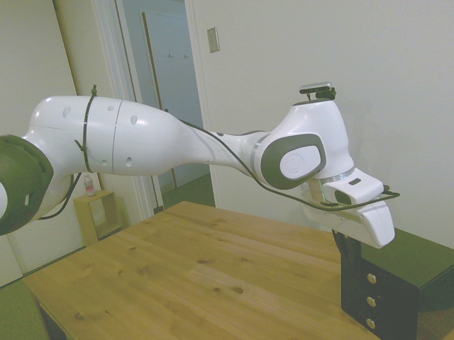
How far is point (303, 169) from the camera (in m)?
0.432
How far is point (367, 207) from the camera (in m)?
0.436
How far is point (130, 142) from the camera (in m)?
0.358
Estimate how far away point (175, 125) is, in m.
0.407
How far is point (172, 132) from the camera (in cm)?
39.4
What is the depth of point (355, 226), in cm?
47.5
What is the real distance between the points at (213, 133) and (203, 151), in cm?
4.2
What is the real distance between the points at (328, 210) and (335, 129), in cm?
16.7
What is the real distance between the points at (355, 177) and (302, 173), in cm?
10.5
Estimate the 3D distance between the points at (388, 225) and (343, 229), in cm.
8.7
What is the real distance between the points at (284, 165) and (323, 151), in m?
0.071
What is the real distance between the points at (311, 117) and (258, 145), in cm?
9.5
